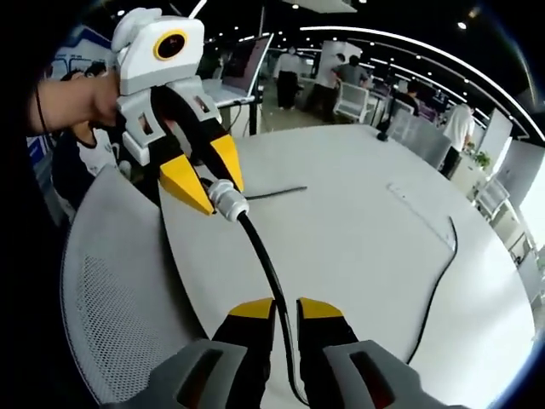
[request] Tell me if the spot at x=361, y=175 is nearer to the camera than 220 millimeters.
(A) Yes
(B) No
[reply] (B)
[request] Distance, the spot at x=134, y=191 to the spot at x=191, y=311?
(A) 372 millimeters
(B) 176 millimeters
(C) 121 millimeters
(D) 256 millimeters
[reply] (D)
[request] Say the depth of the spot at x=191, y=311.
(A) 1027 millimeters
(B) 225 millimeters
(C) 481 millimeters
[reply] (B)
